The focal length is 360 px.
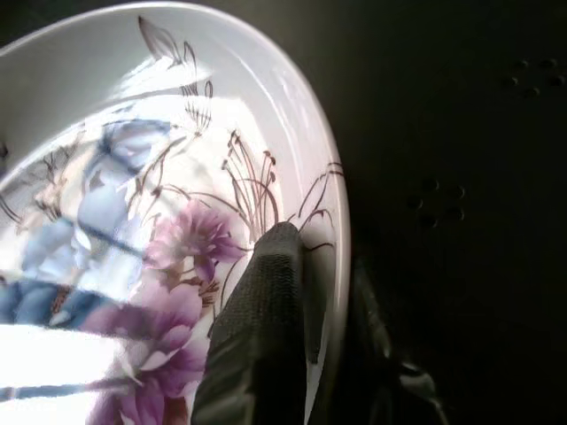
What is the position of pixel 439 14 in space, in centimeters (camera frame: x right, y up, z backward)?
(6.4, 7.9, -14.4)

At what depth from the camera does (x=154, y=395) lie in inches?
4.16

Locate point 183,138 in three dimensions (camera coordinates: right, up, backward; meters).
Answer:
(-0.041, 0.029, -0.148)

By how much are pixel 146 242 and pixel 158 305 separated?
2.5 centimetres

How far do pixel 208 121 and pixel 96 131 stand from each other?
0.188 ft

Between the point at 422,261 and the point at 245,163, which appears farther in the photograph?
the point at 245,163

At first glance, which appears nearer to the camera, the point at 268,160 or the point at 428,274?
the point at 428,274

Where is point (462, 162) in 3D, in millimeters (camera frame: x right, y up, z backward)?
(58, 15, -115)

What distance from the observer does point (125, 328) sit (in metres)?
0.118

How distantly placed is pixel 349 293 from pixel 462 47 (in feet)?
0.373

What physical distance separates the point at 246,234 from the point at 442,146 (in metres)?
0.072

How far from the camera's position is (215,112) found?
0.143 m

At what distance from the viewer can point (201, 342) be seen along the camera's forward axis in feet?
0.360

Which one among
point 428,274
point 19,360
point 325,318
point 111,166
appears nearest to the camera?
point 325,318

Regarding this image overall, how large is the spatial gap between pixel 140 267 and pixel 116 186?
39 millimetres

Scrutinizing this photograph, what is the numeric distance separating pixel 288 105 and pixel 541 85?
0.084 meters

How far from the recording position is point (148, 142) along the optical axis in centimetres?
15.2

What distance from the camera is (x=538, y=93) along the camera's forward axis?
117mm

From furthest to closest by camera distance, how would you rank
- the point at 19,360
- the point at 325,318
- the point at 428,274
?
the point at 19,360, the point at 428,274, the point at 325,318

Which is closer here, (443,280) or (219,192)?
(443,280)

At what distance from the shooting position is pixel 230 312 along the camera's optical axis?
2.65 inches

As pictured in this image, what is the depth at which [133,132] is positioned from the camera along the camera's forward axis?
0.156m

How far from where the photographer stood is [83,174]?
0.153 m
